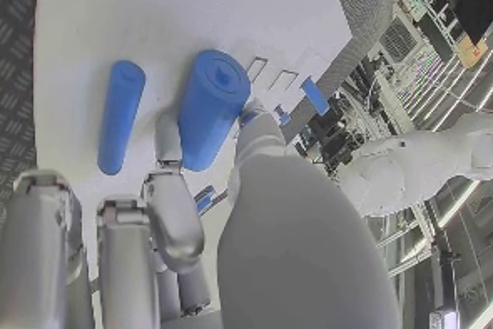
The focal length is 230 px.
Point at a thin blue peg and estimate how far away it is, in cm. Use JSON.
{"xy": [121, 114], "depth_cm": 8.5}
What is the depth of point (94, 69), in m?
0.076
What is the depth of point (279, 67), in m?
0.156
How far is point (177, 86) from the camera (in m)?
0.122
